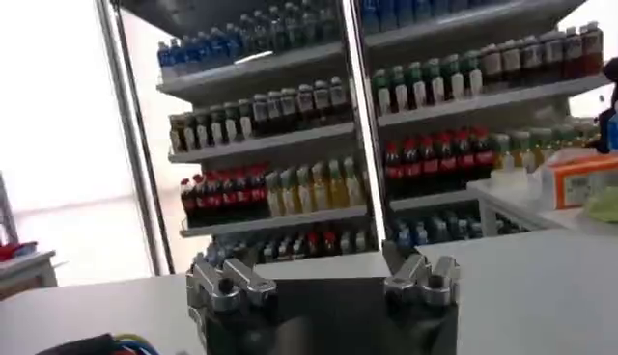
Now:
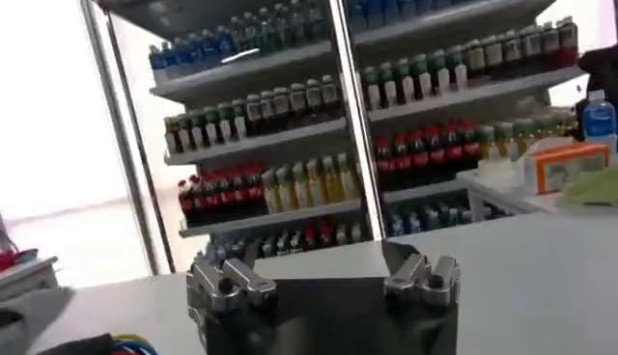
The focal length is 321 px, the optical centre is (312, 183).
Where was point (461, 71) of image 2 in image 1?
[475, 77]
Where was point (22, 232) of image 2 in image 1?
[26, 225]
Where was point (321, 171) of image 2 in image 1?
[326, 175]
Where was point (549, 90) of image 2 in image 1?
[570, 99]
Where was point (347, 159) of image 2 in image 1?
[353, 164]
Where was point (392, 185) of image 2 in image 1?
[400, 193]
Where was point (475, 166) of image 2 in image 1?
[487, 176]
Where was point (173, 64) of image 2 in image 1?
[181, 61]
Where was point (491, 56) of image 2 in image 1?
[508, 62]
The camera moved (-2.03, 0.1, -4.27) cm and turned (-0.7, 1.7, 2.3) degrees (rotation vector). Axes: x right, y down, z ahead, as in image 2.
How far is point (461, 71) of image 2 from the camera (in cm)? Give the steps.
Match in image 1: (475, 77)
Lens distortion: small
With the camera's turn undone = (475, 77) rotated by (0.7, -1.7, -2.3) degrees = (459, 68)
Parallax in y = 68 - 71 = -3 px, too small to triangulate
Depth ≈ 132.1 cm
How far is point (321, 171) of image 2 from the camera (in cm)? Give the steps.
Match in image 1: (326, 175)
Lens distortion: small
With the camera's turn undone = (326, 175) rotated by (0.7, -1.7, -2.3) degrees = (316, 171)
Parallax in x = 316 - 321 = -5 px, too small to triangulate
Depth ≈ 145.4 cm
